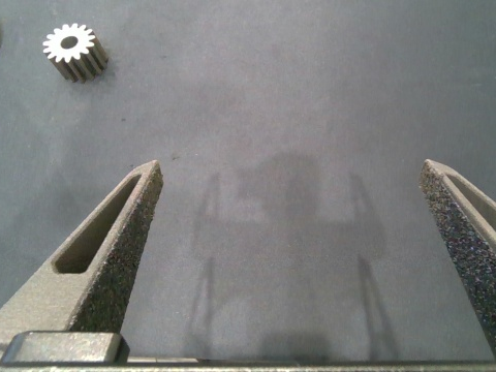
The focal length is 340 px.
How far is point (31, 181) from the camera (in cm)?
25.4
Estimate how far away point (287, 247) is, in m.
0.230
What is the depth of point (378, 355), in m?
0.203
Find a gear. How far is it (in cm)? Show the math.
Location: (74, 52)
Edge pixels: (58, 28), (93, 76)
Span in pixels = √((93 - 58)² + (76 - 28)²) = 59 px
True span ≈ 4.8 cm
Depth = focal length · true span / span in pixels = 340 · 4.8 / 59 = 27.7 cm
